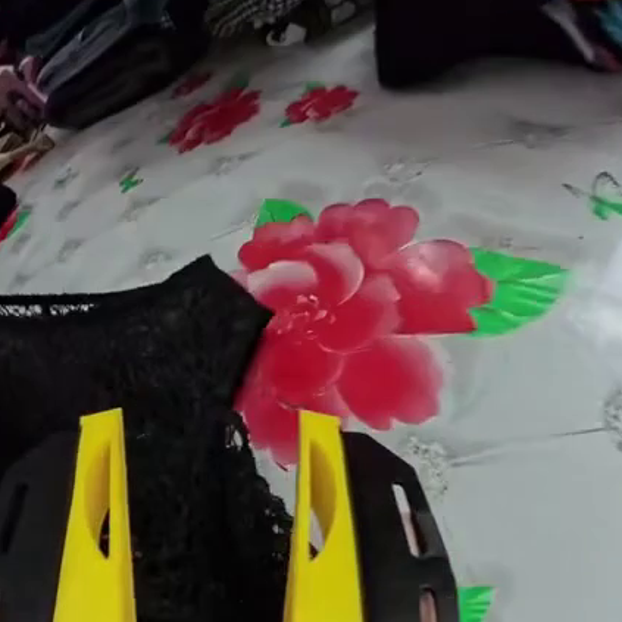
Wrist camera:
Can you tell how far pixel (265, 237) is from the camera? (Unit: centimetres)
33.0
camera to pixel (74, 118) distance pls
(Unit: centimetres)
71.7
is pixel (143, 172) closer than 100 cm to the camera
yes
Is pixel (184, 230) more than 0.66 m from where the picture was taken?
no
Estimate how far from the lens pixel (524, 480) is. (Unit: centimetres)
17.7
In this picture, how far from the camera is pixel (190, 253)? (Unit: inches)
13.9
